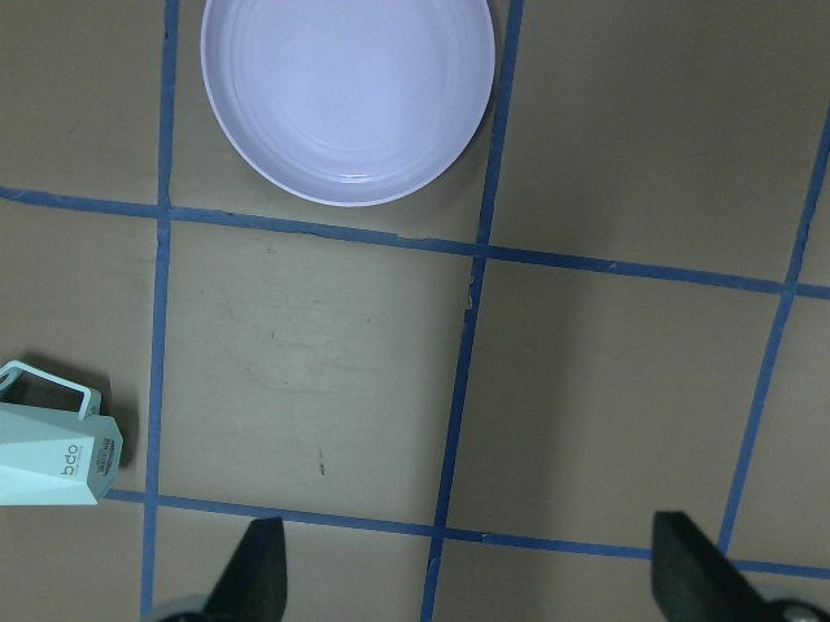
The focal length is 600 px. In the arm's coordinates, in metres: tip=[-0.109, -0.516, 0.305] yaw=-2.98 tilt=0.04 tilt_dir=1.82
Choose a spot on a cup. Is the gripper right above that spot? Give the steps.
Cup: at (55, 456)
Where the gripper would land: (435, 323)
Error right in the picture ≈ -0.274 m
Error up in the picture ≈ -0.080 m
Picture right, in the arm's axes = (cos(yaw), sin(yaw)) = (cos(-2.98), sin(-2.98)) = (-0.987, -0.161)
Picture up, in the arm's axes = (-sin(yaw), cos(yaw)) = (0.161, -0.987)
Move = error right * picture right + error up * picture up = -0.274 * (-0.987, -0.161) + (-0.080) * (0.161, -0.987) = (0.258, 0.123) m
New position = tip + move = (-0.109, -0.516) + (0.258, 0.123) = (0.149, -0.393) m
Length of the move = sqrt(0.258^2 + 0.123^2) = 0.286 m
Lined up (within 0.02 m)? 0.286 >= 0.02, so no
